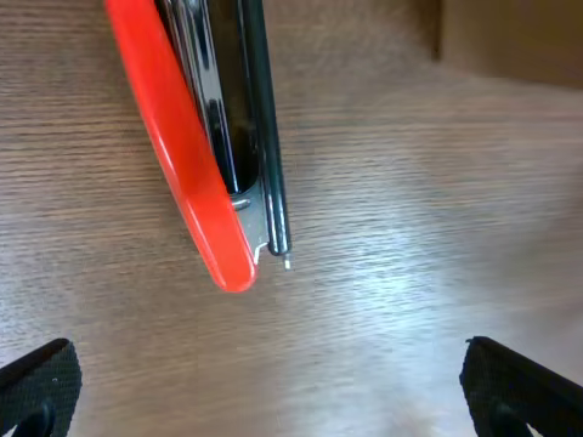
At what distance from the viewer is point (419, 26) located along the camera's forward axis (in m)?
0.14

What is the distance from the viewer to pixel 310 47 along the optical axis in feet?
0.43

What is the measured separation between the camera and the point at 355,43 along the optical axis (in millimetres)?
134

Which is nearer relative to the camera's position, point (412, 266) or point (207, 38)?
point (207, 38)

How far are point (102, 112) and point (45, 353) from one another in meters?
0.07

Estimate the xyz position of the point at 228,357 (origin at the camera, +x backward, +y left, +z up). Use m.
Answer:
(-0.180, 0.029, -0.064)

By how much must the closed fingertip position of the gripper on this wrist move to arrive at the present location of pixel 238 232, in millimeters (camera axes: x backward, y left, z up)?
(-33, 13, 29)

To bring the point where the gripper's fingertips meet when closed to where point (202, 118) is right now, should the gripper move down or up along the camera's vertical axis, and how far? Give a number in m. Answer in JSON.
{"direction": "up", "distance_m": 0.063}

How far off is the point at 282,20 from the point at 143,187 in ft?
0.24

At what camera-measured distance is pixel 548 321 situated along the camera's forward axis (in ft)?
0.76

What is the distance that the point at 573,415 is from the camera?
0.06 meters

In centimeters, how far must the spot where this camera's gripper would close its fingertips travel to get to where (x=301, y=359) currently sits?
10.4

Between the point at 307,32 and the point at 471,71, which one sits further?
the point at 471,71

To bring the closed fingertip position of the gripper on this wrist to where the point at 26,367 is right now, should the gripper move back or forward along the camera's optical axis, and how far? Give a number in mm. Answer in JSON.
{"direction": "back", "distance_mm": 20}

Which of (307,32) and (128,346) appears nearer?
(307,32)

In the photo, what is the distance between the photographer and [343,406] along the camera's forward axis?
217 mm

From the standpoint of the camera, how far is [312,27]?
12.8 cm

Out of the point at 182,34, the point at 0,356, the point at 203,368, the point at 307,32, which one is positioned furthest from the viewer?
the point at 203,368

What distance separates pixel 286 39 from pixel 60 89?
72 millimetres

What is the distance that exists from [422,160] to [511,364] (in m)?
0.10

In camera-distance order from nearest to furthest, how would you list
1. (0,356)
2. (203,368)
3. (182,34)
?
(182,34) < (0,356) < (203,368)

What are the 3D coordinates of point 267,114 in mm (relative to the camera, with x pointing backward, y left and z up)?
(-121, 7, 32)

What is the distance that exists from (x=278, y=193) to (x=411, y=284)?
0.09 metres

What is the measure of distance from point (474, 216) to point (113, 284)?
157 mm

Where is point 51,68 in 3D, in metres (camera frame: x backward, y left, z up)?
(-0.113, 0.071, 0.044)

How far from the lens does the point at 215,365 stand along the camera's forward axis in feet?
0.59

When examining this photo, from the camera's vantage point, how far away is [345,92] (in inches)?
5.53
